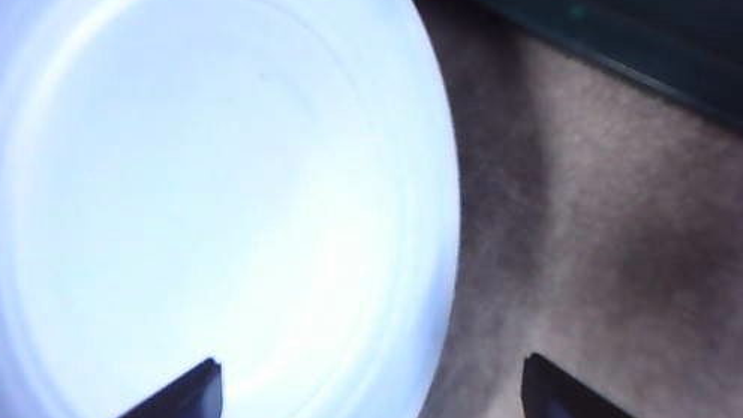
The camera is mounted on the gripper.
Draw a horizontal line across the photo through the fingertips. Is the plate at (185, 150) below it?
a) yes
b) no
b
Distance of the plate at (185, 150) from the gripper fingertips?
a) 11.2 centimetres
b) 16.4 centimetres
a
